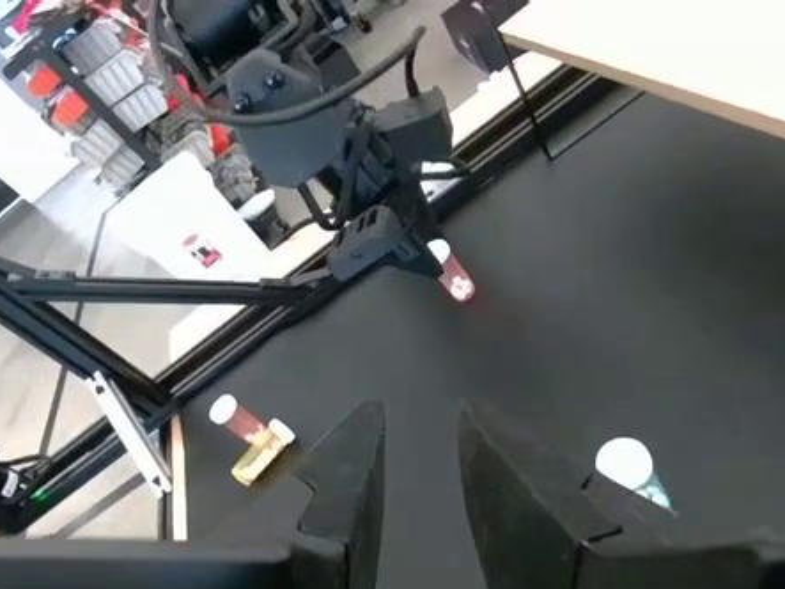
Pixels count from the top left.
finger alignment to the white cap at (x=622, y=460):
right by 0.123 m, down by 0.114 m
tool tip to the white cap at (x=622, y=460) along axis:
0.154 m
